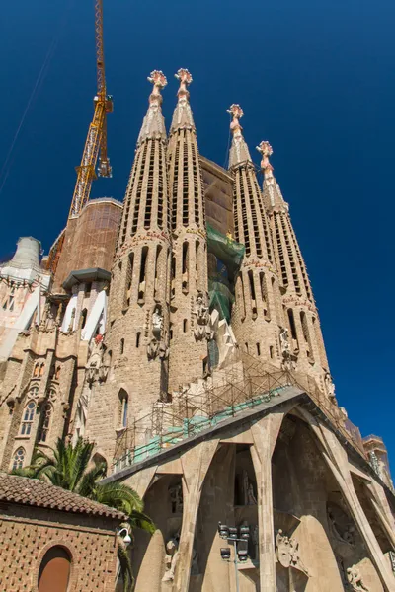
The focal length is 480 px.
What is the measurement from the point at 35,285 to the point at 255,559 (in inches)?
1075

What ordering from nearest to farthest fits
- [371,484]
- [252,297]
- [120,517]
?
[120,517] → [371,484] → [252,297]

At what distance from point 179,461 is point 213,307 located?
713 inches

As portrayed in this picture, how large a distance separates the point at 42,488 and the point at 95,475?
250 cm

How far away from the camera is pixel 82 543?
44.0 ft

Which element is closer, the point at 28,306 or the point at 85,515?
the point at 85,515

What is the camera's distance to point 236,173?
1879 inches

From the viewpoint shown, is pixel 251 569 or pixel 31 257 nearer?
pixel 251 569

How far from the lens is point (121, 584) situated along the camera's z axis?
670 inches

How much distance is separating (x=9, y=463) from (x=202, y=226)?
64.7 ft

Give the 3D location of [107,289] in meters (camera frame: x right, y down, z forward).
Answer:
(-7.10, -0.50, 38.03)

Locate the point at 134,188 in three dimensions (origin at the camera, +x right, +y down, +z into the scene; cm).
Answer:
(-443, -757, 3419)

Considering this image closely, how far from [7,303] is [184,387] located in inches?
759

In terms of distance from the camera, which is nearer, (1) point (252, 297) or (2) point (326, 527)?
(2) point (326, 527)

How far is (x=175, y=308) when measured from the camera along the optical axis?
29422 mm

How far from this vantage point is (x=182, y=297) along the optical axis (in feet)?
98.1

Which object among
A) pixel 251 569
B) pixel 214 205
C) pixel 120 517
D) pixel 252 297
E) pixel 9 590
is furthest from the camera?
pixel 214 205

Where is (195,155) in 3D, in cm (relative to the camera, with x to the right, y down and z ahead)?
(-21, -1186, 4081)

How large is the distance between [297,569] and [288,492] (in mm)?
3587

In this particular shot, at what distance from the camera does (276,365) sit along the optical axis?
103ft

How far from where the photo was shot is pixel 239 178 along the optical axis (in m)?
46.9

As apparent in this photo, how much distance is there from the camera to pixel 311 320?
1438 inches

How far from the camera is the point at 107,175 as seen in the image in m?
62.9
